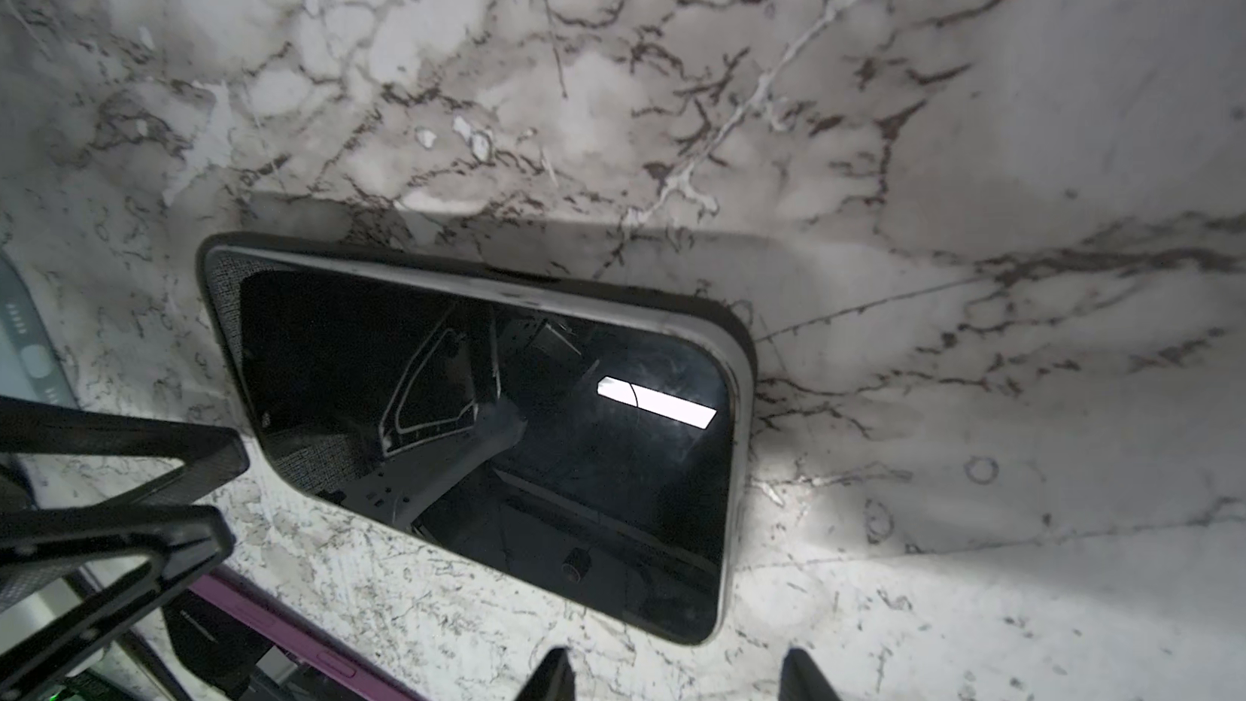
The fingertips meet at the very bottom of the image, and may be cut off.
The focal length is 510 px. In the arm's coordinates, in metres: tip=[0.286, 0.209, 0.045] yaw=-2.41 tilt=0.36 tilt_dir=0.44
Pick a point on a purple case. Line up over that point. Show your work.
Purple case: at (220, 589)
Where the gripper would land: (710, 588)
Error right in the image ≈ -0.215 m
Error up in the image ≈ -0.067 m
Image right, in the arm's axes = (cos(yaw), sin(yaw)) = (cos(-2.41), sin(-2.41)) = (-0.744, -0.668)
Image up, in the arm's axes = (-sin(yaw), cos(yaw)) = (0.668, -0.744)
Move = error right × image right + error up × image up = -0.215 × (-0.744, -0.668) + (-0.067) × (0.668, -0.744) = (0.115, 0.193) m
Target = tip + move = (0.286, 0.209) + (0.115, 0.193) = (0.401, 0.402) m
Distance to move = √(0.115² + 0.193²) = 0.225 m
Already lined up (within 0.02 m)? 0.225 ≥ 0.02, so no
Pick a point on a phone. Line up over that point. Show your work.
Phone: at (245, 645)
Where the gripper would land: (710, 588)
Error right in the image ≈ -0.204 m
Error up in the image ≈ -0.090 m
Image right, in the arm's axes = (cos(yaw), sin(yaw)) = (cos(-2.41), sin(-2.41)) = (-0.744, -0.668)
Image up, in the arm's axes = (-sin(yaw), cos(yaw)) = (0.668, -0.744)
Move = error right × image right + error up × image up = -0.204 × (-0.744, -0.668) + (-0.090) × (0.668, -0.744) = (0.092, 0.203) m
Target = tip + move = (0.286, 0.209) + (0.092, 0.203) = (0.378, 0.412) m
Distance to move = √(0.092² + 0.203²) = 0.223 m
Already lined up (within 0.02 m)? 0.223 ≥ 0.02, so no
